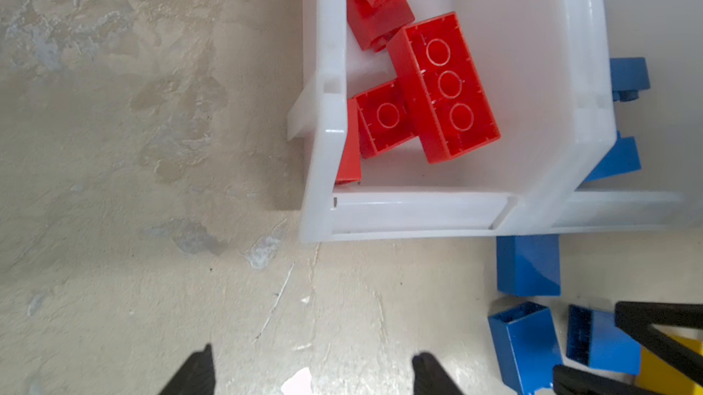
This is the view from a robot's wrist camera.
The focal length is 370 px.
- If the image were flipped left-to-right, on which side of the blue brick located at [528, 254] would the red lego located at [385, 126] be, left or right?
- right
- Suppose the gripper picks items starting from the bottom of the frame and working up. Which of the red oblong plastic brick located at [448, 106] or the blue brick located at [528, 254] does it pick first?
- the blue brick
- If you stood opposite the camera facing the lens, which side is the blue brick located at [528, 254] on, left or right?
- left
